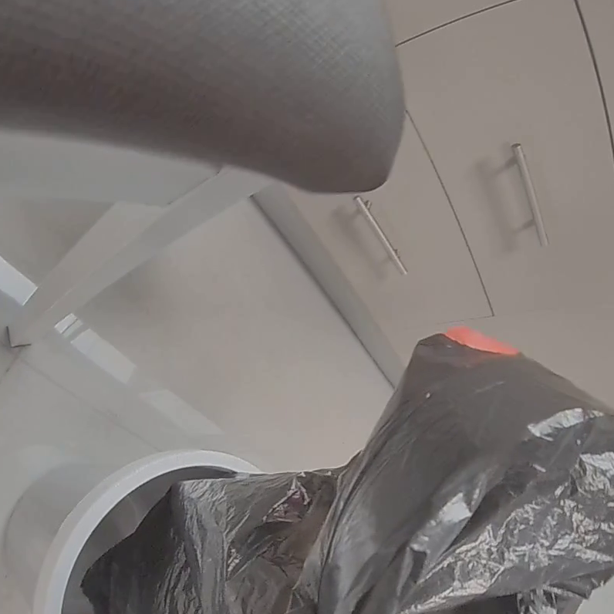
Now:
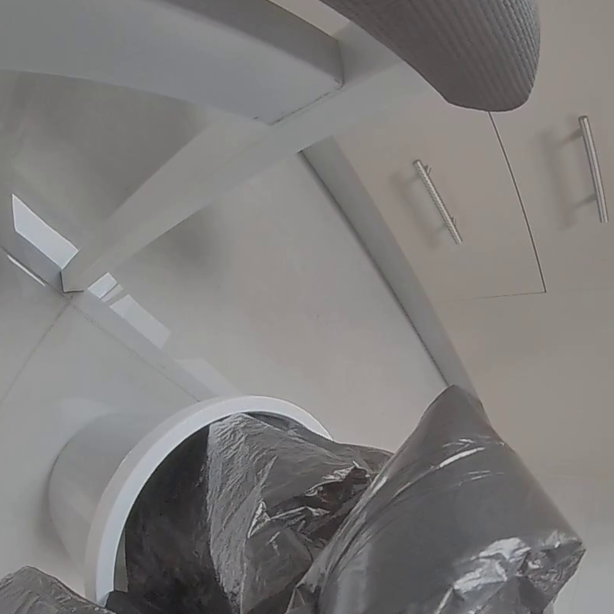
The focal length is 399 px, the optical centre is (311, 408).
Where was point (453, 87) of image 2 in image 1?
[305, 176]
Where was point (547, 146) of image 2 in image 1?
[483, 175]
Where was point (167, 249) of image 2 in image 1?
[115, 296]
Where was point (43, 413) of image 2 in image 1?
out of view
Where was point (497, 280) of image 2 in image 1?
[445, 307]
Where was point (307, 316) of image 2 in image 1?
[259, 353]
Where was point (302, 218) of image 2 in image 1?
[251, 256]
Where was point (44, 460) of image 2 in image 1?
[1, 512]
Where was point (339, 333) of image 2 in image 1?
[293, 367]
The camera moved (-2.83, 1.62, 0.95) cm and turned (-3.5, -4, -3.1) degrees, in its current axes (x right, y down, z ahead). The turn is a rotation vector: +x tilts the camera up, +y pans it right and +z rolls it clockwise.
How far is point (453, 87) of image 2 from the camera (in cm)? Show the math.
Same point in image 1: (305, 176)
Lens distortion: too large to triangulate
Depth by eye ≈ 8.2 cm
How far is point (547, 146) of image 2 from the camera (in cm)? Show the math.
Same point in image 1: (483, 175)
Lens distortion: too large to triangulate
Depth by eye ≈ 40.5 cm
